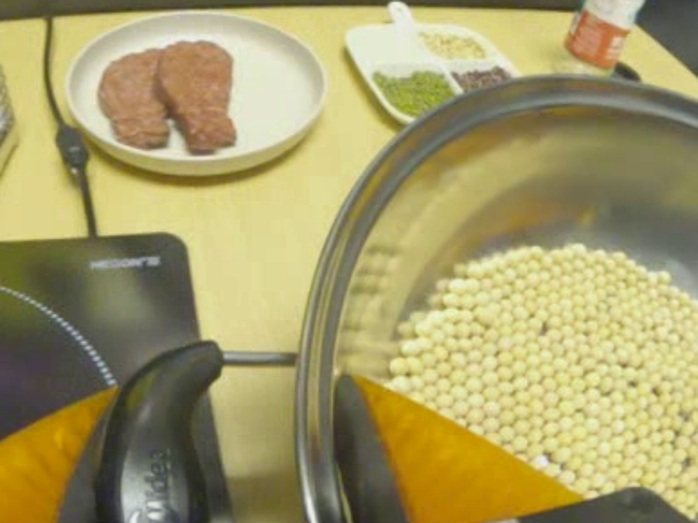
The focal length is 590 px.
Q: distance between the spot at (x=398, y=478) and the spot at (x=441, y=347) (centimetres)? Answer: 11.0 centimetres
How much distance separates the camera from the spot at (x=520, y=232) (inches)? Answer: 9.9 inches
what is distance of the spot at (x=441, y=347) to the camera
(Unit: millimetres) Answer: 218 millimetres
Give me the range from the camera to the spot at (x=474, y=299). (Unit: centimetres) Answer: 23.4 centimetres
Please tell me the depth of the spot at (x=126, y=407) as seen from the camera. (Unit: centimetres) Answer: 12.5 centimetres
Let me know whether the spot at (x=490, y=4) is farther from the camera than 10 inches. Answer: Yes
